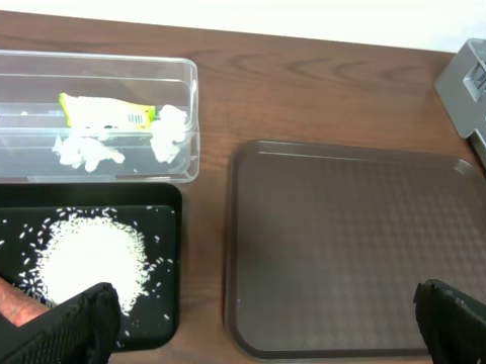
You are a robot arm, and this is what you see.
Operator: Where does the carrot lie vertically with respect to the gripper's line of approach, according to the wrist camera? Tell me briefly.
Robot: 182 mm down relative to the gripper axis.
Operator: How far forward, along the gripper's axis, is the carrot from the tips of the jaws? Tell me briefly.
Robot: About 164 mm along the axis.
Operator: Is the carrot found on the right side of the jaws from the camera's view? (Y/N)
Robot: N
